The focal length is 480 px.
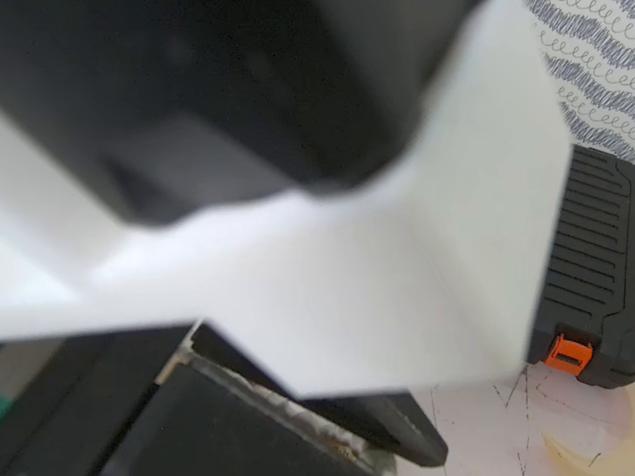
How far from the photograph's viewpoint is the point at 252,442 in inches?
3.82

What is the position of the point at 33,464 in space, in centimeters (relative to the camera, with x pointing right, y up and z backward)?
(-3.8, -3.0, -8.1)

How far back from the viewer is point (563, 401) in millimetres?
439

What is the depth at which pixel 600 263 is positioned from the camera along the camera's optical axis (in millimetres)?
441

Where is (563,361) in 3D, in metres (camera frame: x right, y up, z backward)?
(0.236, -0.112, -0.421)

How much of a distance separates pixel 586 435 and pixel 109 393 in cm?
46.8

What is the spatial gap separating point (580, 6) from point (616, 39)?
0.187 ft

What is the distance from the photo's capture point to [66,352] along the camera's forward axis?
0.087 m

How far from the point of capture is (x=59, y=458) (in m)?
0.082

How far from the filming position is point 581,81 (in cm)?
55.5

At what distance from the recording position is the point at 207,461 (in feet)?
0.304

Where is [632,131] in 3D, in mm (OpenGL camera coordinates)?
(398, 128, -533)

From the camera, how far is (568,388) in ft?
1.463

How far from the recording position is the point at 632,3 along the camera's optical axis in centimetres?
46.2
